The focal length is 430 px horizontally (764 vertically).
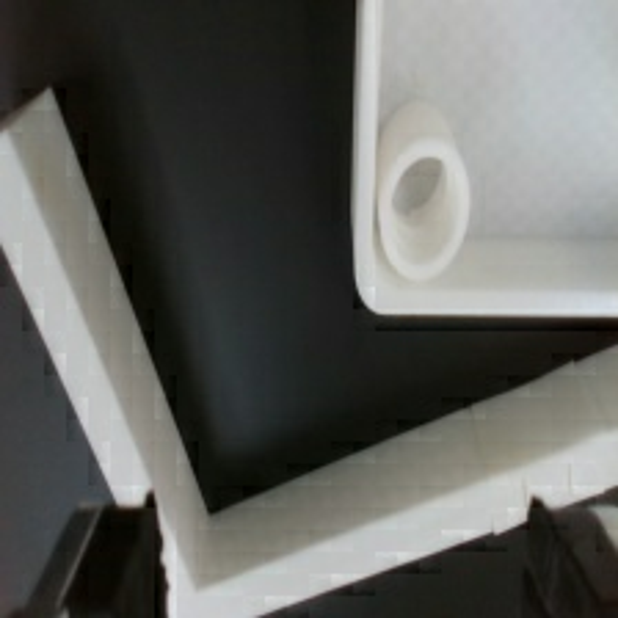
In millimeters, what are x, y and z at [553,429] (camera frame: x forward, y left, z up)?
(205, -112, -33)

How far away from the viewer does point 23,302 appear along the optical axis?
0.708 feet

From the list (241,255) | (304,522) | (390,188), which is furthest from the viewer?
(304,522)

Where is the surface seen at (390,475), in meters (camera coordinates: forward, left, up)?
(0.224, -0.040, -0.050)

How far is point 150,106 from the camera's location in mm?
185

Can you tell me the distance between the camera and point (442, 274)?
0.583ft

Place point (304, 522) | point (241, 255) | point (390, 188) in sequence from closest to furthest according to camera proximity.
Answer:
point (390, 188)
point (241, 255)
point (304, 522)

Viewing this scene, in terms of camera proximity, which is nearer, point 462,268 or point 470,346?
point 462,268

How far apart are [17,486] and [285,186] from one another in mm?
193

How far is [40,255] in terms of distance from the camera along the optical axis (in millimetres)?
173

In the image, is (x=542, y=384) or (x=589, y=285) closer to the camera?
(x=589, y=285)

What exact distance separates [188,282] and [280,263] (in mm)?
45

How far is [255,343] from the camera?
21.9 cm

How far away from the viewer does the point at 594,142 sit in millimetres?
182

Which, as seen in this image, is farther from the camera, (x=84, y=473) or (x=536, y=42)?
(x=84, y=473)

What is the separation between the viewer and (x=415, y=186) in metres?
0.186

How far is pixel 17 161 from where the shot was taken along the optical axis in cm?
16.2

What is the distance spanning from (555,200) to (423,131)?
0.073 metres

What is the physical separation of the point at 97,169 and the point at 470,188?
0.164m

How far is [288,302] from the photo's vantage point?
212 mm

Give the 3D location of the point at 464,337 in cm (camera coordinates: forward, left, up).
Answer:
(21.5, -7.5, -0.9)

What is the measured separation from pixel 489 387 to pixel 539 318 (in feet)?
0.099

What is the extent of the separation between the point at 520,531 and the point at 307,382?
13.5 centimetres
